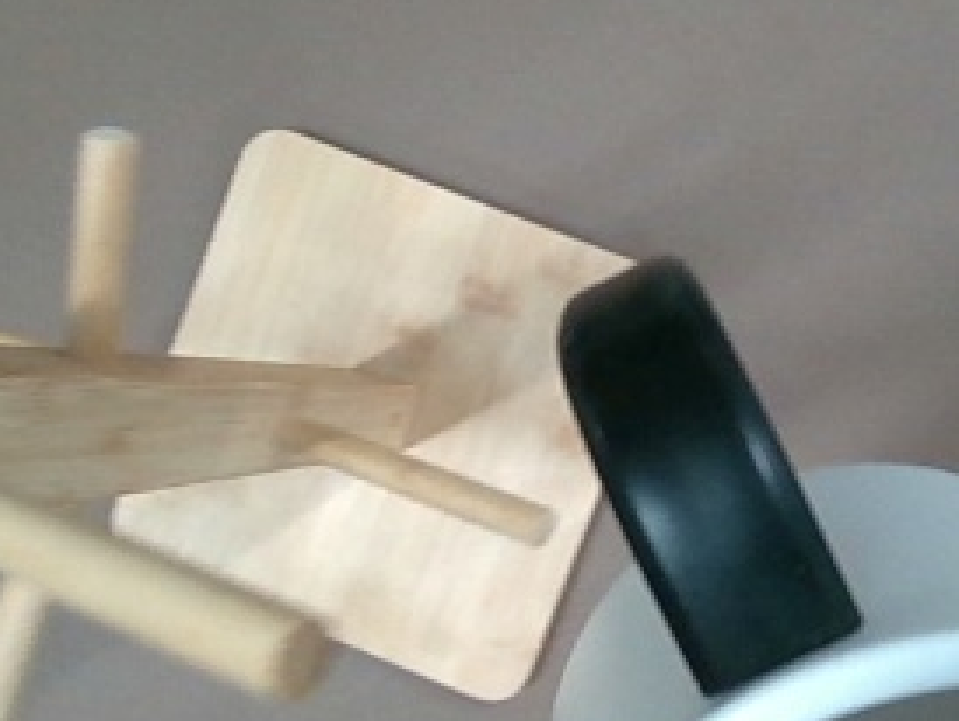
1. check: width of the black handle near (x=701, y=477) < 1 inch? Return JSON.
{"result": true}
